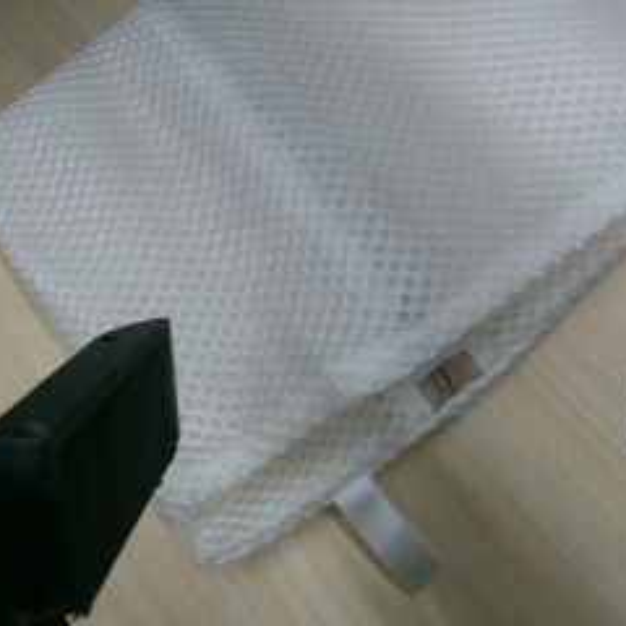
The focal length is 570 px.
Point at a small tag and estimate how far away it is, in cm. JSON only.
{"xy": [452, 376], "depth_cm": 14.9}
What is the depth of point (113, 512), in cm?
7.1
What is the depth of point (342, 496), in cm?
14.7
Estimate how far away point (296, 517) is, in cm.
14.8
